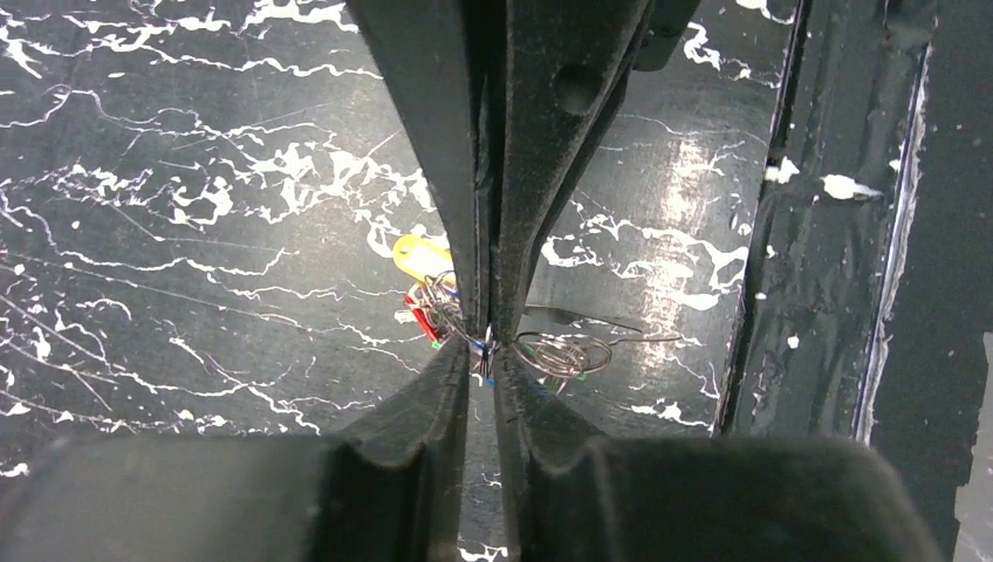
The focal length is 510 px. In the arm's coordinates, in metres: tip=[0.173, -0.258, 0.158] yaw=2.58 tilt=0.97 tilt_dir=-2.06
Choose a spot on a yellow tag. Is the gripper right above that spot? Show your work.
Yellow tag: at (422, 260)
Where the gripper would land: (479, 345)
Error right in the picture ≈ -0.048 m
Error up in the picture ≈ 0.044 m
Picture right, in the arm's axes = (cos(yaw), sin(yaw)) = (cos(2.58), sin(2.58)) = (-0.846, 0.533)
Picture up, in the arm's axes = (-sin(yaw), cos(yaw)) = (-0.533, -0.846)
Move = error right · picture right + error up · picture up = -0.048 · (-0.846, 0.533) + 0.044 · (-0.533, -0.846) = (0.017, -0.063) m
New position = tip + move = (0.173, -0.258) + (0.017, -0.063) = (0.190, -0.321) m
Length of the move = √(0.017² + (-0.063)²) = 0.065 m
Lined up (within 0.02 m)? 0.065 ≥ 0.02, so no
